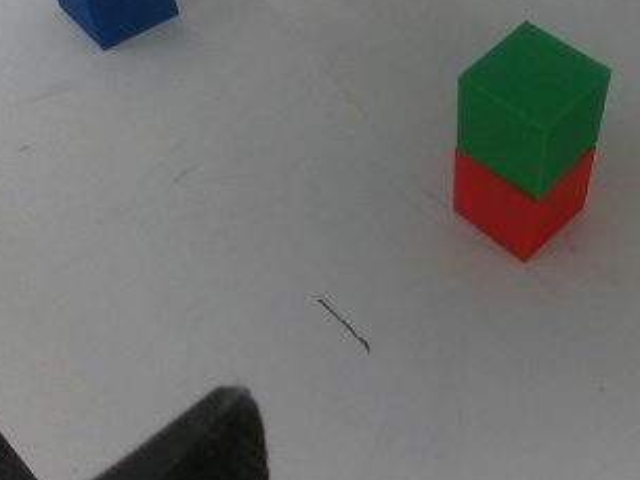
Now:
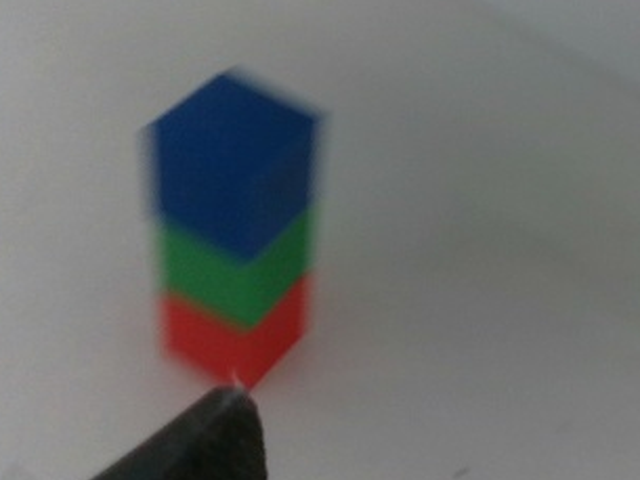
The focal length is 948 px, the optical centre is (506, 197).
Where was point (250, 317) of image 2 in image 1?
[538, 185]
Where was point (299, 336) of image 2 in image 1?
[575, 210]
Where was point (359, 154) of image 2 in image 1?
out of view
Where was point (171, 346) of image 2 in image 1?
[455, 209]
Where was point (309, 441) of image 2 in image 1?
[581, 311]
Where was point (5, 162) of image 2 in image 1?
[314, 19]
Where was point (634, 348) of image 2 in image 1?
out of view
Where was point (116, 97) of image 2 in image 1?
out of view
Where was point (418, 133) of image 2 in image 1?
out of view
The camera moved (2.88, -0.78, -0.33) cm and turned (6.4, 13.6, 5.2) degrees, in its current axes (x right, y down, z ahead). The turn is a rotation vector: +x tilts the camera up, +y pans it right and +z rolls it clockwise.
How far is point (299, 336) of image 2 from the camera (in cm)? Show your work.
In image 1: (575, 210)
Lens distortion: small
Without the rotation = (575, 210) rotated by (-6.4, -13.6, -5.2) degrees = (354, 322)
Parallax in x = 354 - 299 = 55 px
Pixels from centre = 354 - 506 = -152 px
Depth = (focal length * move right - pixels from centre * move ahead) / parallax = (948 * 2.88 - (-152) * (-0.33)) / 55 = (2730.24 - 50.16) / 55 = 2680.08 / 55 = 48.7 cm
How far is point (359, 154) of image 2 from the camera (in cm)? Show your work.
In image 1: out of view, so can't triangulate
Depth by eye ≈ 59.1 cm
